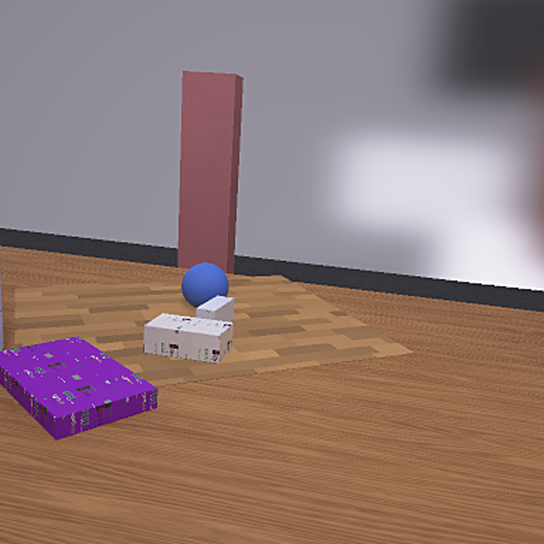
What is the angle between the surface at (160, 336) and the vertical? 0 deg
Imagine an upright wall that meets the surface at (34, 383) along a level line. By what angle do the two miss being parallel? 90 deg
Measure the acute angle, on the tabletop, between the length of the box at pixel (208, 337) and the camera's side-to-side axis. 13 deg
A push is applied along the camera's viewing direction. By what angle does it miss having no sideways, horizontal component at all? 77 deg
